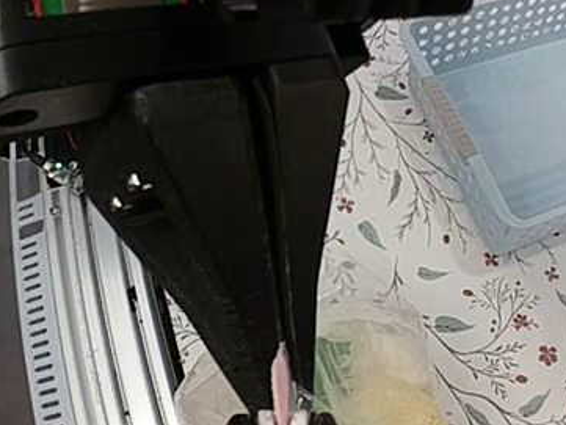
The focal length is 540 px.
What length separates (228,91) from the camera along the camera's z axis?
0.314 ft

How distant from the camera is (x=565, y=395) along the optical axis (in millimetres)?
365

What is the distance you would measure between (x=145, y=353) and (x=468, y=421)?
26.3cm

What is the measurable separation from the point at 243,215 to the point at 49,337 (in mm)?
405

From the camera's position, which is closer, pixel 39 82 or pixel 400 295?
pixel 39 82

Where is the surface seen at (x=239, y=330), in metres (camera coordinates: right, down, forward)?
(-0.009, 0.024, 0.108)

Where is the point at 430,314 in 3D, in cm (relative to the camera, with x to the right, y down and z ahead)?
(11.6, 8.2, 41.0)

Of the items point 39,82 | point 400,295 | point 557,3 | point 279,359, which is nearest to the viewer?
point 39,82

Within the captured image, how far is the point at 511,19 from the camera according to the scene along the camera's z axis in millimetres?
463

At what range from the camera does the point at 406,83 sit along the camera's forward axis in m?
0.506

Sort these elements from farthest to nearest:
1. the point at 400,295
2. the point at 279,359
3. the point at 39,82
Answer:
the point at 400,295 → the point at 279,359 → the point at 39,82

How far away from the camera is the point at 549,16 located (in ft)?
1.545

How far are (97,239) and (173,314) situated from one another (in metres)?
0.106

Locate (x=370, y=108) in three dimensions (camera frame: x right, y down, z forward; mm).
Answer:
(84, -98, 497)

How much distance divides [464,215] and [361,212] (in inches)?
3.52

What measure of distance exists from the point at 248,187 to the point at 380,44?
47.3 centimetres

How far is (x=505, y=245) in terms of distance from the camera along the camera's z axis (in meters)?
0.397

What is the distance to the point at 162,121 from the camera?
9.0 centimetres

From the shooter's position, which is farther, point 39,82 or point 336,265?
point 336,265

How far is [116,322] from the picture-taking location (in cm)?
43.6

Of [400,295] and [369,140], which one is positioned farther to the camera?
[369,140]

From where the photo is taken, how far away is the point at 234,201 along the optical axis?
100 millimetres
